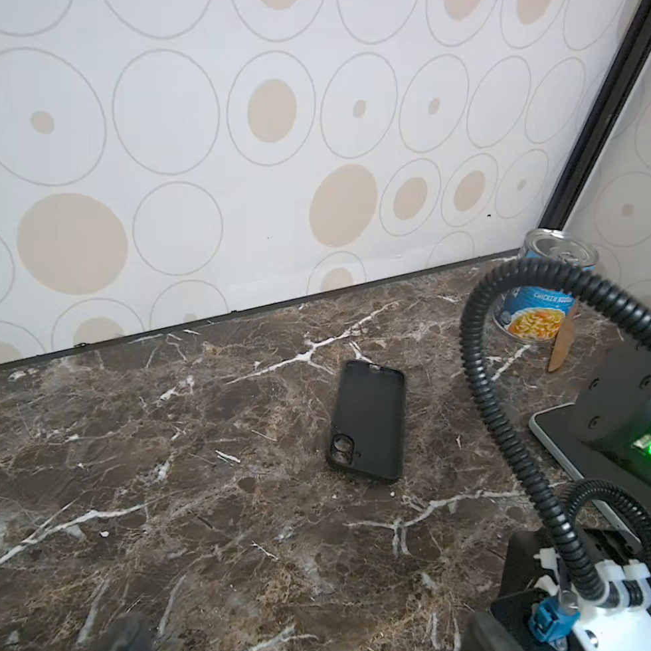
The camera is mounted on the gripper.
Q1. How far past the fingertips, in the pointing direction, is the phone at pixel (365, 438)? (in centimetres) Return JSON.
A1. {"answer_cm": 31.6}

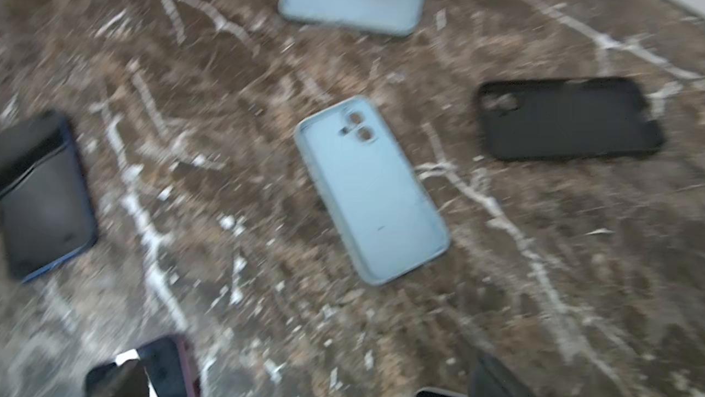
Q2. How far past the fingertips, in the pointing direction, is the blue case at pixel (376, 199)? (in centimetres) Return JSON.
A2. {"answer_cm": 19.9}

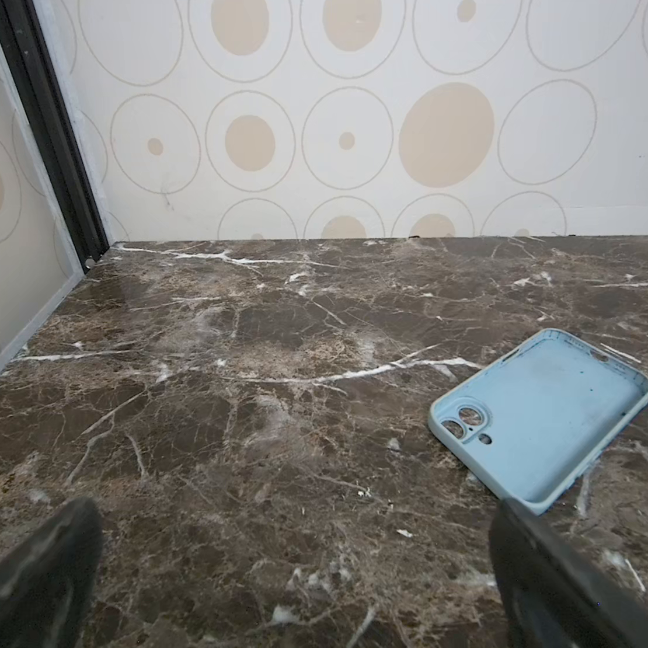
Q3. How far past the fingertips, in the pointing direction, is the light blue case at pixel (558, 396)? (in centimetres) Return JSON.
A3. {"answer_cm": 14.2}

